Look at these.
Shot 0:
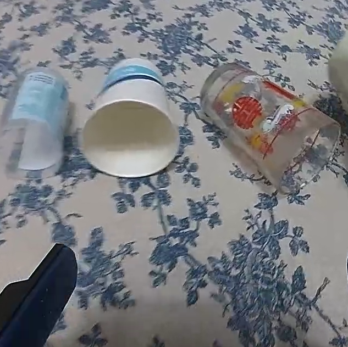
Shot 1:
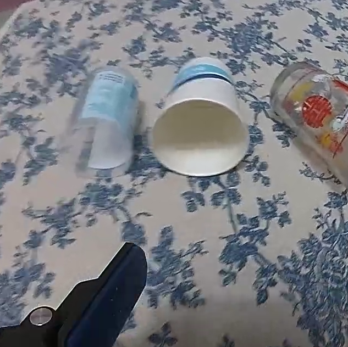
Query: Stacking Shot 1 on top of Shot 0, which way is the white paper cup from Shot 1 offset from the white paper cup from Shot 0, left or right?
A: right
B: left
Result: A
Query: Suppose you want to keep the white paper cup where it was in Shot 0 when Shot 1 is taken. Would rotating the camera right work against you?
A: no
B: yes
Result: A
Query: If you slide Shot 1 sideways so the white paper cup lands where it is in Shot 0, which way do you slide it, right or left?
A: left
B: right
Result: A
